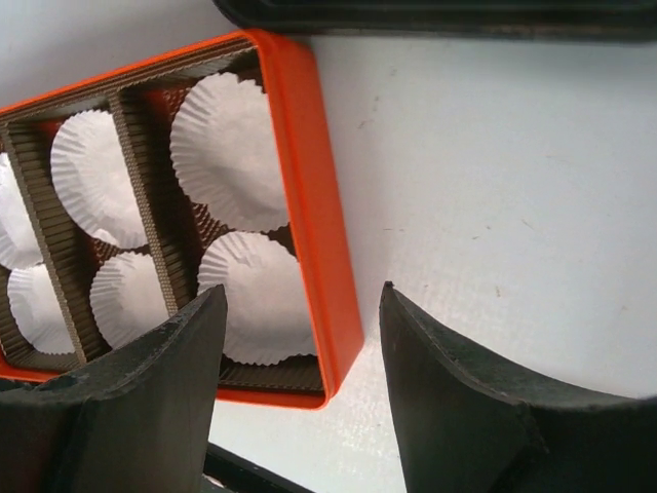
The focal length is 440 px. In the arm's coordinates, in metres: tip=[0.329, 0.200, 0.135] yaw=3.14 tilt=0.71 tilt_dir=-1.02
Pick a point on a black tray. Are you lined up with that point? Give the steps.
Black tray: pixel (567, 20)
Going straight down, the gripper lands at: (390, 217)
Offset right in the picture ≈ 0.075 m
Offset up in the picture ≈ 0.098 m
Picture right, in the arm's axes = (cos(yaw), sin(yaw)) = (cos(3.14), sin(3.14)) = (-1.000, 0.002)
Picture up, in the arm's axes = (-sin(yaw), cos(yaw)) = (-0.002, -1.000)
Move = offset right × picture right + offset up × picture up = 0.075 × (-1.000, 0.002) + 0.098 × (-0.002, -1.000) = (-0.075, -0.098) m
New position = tip + move = (0.329, 0.200) + (-0.075, -0.098) = (0.254, 0.102) m
Length of the move = √((-0.075)² + (-0.098)²) = 0.123 m
Lined up (within 0.02 m)? 0.123 ≥ 0.02, so no
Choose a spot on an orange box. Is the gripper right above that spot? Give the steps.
Orange box: pixel (141, 91)
Going straight down, the gripper lands at: (390, 217)
Offset right in the picture ≈ -0.145 m
Offset up in the picture ≈ 0.070 m
Picture right, in the arm's axes = (cos(yaw), sin(yaw)) = (cos(3.14), sin(3.14)) = (-1.000, 0.002)
Picture up, in the arm's axes = (-sin(yaw), cos(yaw)) = (-0.002, -1.000)
Move = offset right × picture right + offset up × picture up = -0.145 × (-1.000, 0.002) + 0.070 × (-0.002, -1.000) = (0.145, -0.070) m
New position = tip + move = (0.329, 0.200) + (0.145, -0.070) = (0.474, 0.130) m
Length of the move = √(0.145² + (-0.070)²) = 0.161 m
Lined up (within 0.02 m)? 0.161 ≥ 0.02, so no
